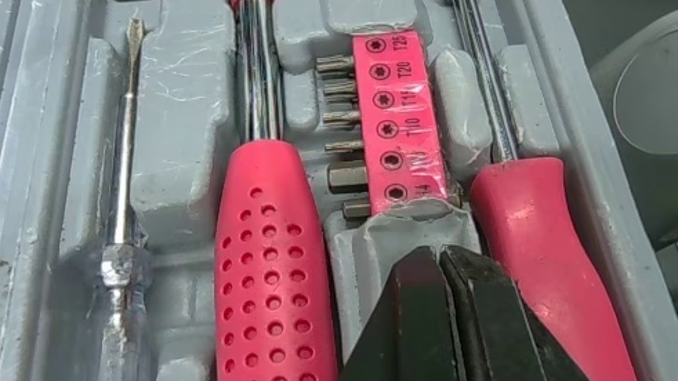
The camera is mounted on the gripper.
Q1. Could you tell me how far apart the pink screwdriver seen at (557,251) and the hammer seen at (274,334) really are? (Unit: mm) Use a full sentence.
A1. Measured in 3D, the distance from the pink screwdriver seen at (557,251) to the hammer seen at (274,334) is 53 millimetres.

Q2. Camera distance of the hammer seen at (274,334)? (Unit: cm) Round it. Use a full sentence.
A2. Measured from the camera, the hammer seen at (274,334) is 10 centimetres away.

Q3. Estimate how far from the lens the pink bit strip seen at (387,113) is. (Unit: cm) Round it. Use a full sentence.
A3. The range from the camera to the pink bit strip seen at (387,113) is 12 centimetres.

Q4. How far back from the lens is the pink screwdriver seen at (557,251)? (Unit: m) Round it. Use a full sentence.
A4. The z-distance from the camera to the pink screwdriver seen at (557,251) is 0.10 metres.

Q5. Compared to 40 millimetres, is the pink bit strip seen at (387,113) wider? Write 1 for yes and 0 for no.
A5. 0

